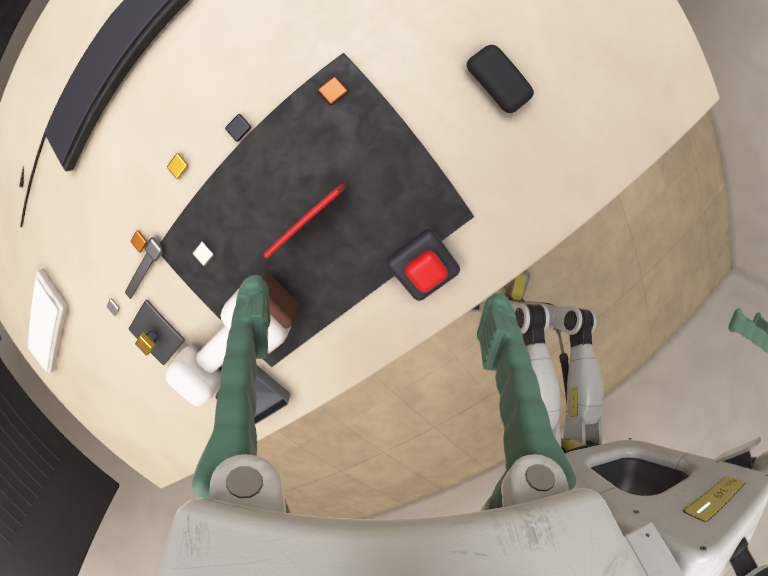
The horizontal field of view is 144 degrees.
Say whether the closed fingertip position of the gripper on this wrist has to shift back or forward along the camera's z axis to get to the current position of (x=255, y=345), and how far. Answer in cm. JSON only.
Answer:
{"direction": "back", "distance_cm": 4.2}

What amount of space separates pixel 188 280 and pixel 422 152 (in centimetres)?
45.2

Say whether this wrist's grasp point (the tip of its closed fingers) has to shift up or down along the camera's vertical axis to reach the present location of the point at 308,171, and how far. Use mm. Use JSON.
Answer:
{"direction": "up", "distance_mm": 182}

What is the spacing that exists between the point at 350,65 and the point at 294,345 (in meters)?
0.473

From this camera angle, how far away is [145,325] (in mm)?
505

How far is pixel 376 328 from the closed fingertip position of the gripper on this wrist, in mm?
358

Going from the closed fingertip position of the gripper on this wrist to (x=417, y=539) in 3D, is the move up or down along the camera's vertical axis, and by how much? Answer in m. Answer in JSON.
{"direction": "down", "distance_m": 0.034}

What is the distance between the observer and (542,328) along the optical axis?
0.820 m

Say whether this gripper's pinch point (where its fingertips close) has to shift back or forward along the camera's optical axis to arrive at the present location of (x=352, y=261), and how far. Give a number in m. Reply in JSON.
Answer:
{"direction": "forward", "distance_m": 0.297}

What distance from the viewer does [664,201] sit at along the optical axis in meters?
1.192

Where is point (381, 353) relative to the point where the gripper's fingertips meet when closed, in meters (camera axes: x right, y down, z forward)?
(-0.001, 0.108, 0.375)

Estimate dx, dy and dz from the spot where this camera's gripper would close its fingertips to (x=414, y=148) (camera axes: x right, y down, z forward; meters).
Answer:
(0.047, -0.213, 0.230)

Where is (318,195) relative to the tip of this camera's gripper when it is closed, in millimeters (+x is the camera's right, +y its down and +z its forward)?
(-93, -148, 253)

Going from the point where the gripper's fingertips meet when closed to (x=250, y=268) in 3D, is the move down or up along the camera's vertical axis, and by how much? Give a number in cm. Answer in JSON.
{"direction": "up", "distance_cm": 4.4}

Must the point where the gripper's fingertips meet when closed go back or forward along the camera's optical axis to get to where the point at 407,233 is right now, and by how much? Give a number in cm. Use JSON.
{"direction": "forward", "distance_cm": 28.2}

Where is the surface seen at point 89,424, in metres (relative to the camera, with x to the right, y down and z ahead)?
(-1.118, 0.518, 0.686)

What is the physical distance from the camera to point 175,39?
11.85 inches

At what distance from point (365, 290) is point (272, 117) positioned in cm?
30.9

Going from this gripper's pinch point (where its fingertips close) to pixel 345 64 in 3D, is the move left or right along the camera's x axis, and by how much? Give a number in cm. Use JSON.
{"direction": "left", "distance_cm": 5.1}

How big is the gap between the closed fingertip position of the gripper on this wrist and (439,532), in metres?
0.137
